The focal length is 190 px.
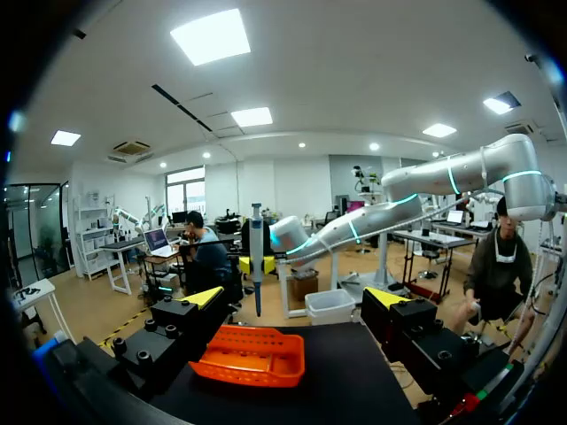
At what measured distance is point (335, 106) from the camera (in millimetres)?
2482

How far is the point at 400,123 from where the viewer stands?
2831mm

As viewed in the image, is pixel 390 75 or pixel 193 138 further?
pixel 193 138

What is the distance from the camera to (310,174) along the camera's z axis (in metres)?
5.14

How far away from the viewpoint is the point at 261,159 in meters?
4.99

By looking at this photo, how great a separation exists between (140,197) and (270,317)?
16.780 feet

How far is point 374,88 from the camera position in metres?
1.86

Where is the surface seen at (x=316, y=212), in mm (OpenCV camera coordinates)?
(660, -262, 5185)

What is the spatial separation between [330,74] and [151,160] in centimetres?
415.8

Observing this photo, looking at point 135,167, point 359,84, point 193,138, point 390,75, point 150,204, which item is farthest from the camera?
point 135,167

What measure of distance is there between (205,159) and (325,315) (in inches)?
187.14

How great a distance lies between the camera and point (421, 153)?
4.45m

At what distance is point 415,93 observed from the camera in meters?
1.70

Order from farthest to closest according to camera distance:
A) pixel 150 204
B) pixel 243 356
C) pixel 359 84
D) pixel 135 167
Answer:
pixel 135 167
pixel 150 204
pixel 359 84
pixel 243 356

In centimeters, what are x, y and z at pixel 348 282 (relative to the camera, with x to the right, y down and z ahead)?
(71.4, 78.8, 225.3)

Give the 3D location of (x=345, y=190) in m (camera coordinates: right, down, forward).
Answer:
(1.498, -0.883, 5.219)

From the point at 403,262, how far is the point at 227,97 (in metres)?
3.99

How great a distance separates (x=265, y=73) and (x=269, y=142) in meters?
2.29

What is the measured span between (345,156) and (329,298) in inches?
178.36

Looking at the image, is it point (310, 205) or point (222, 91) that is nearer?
point (222, 91)

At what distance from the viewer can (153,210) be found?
2613mm

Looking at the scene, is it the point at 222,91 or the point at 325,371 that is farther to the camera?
the point at 222,91

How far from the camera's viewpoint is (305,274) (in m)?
2.20
